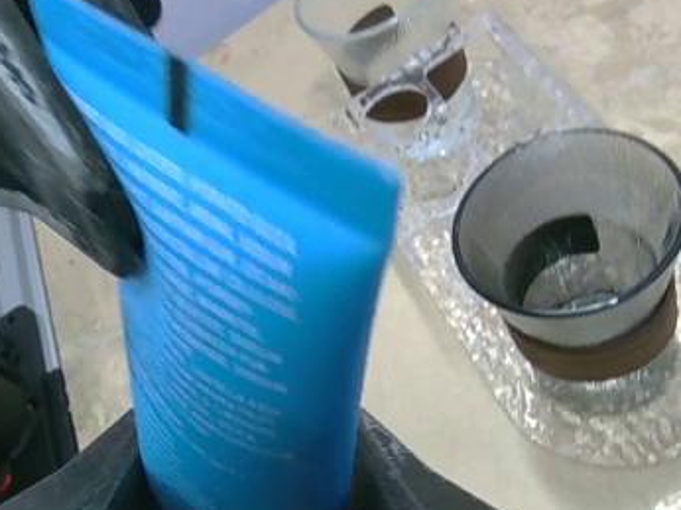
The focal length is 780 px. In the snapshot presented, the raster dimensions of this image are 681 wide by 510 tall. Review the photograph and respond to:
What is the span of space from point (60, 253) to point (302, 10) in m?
0.280

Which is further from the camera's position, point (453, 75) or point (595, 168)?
point (453, 75)

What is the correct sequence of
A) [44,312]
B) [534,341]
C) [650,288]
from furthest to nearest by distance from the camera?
[44,312] > [534,341] > [650,288]

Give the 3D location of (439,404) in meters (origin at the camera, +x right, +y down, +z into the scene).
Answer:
(0.050, 0.077, 0.397)

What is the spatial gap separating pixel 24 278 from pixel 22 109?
550mm

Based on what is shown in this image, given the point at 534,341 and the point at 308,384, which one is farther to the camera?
the point at 534,341

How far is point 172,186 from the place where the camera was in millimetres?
68

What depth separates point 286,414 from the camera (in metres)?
0.080

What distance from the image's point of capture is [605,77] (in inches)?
18.52

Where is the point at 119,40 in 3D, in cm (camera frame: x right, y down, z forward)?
(-1.9, -1.8, 6.6)

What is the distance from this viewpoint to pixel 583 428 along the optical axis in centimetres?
36.2

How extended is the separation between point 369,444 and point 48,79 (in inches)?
2.78

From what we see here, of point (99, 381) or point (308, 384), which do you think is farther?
point (99, 381)

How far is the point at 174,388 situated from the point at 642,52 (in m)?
0.446

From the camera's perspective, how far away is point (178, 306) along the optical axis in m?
0.077

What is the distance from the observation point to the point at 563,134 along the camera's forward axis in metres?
0.314

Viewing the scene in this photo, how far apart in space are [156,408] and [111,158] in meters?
0.035

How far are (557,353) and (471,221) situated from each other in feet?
0.204

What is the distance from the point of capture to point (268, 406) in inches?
3.13

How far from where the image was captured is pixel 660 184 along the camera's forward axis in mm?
296

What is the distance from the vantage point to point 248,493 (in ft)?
0.309

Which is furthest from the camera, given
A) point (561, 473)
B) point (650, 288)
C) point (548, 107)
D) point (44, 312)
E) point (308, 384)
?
point (44, 312)

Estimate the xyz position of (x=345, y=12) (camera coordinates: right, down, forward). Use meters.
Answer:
(0.001, -0.138, 0.462)
